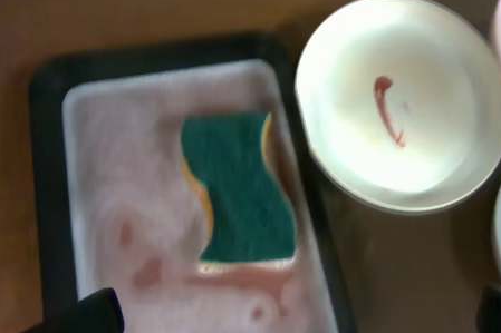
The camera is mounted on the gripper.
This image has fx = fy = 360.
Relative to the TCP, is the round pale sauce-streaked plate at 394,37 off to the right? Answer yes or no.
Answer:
Yes
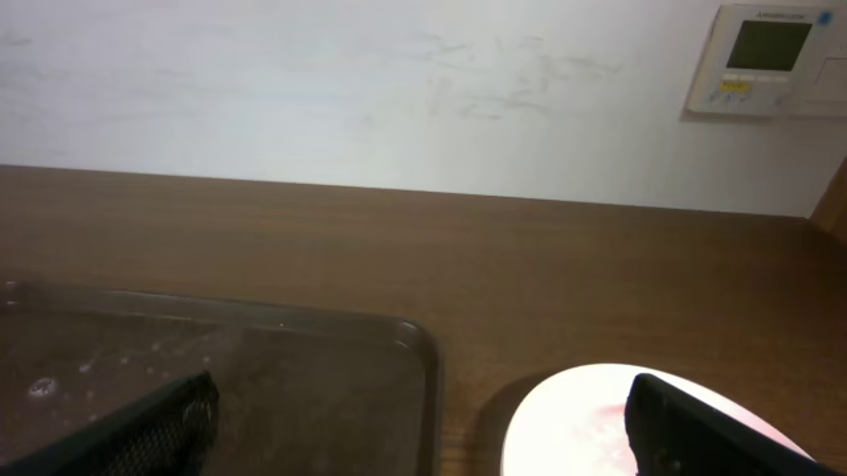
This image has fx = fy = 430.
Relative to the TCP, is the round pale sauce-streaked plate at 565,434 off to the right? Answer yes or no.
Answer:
Yes
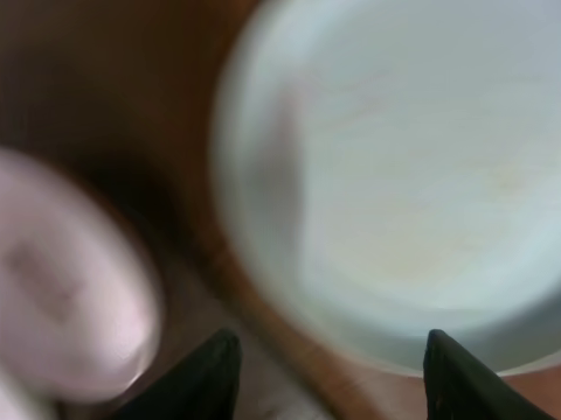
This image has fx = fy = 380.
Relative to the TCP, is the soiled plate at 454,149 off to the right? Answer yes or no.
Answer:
Yes
